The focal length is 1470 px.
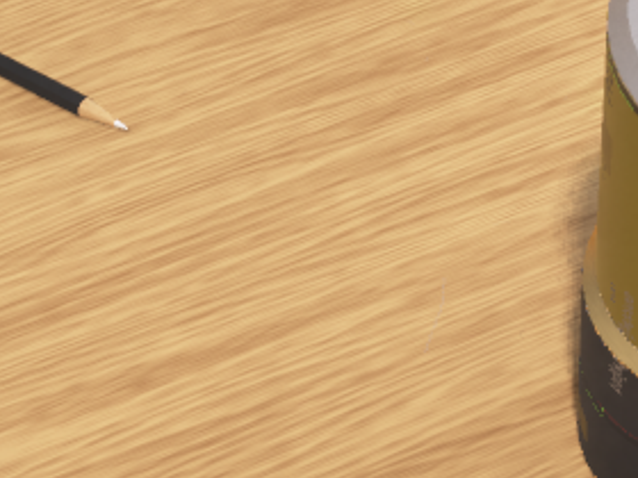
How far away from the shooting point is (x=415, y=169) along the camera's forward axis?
546mm

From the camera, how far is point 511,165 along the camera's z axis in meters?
0.541

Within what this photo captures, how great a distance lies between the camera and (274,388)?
0.509 meters

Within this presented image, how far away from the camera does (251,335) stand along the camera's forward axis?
1.708ft
